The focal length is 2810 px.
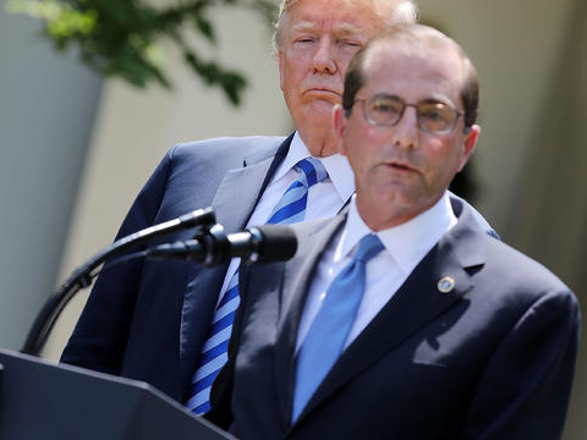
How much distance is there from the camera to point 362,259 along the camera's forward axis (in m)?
4.48

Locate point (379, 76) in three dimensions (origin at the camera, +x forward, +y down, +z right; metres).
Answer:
(4.35, -0.22, 0.13)

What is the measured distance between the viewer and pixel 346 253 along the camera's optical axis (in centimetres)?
457

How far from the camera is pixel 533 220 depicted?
60.0 ft

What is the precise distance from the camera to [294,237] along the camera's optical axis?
170 inches

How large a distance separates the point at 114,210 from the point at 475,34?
3325 mm

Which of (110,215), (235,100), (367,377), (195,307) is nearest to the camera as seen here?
(367,377)

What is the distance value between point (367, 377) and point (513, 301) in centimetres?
25

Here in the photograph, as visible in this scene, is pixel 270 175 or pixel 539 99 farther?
pixel 539 99

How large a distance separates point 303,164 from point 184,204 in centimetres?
26

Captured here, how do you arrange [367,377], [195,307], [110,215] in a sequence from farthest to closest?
[110,215], [195,307], [367,377]

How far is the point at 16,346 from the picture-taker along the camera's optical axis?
15.6m

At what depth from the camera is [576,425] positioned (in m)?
18.3

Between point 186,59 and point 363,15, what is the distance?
5.99m

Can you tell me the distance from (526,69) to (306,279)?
1382 centimetres

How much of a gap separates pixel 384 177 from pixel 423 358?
0.29m

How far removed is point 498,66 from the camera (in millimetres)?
18250

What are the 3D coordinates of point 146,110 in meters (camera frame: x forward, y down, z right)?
(15.87, -0.62, -0.83)

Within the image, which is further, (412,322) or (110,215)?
(110,215)

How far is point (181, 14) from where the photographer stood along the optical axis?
11.3m

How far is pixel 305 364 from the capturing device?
173 inches

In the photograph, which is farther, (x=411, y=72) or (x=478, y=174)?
(x=478, y=174)

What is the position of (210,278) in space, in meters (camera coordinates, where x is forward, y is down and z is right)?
(5.38, 0.11, -0.16)
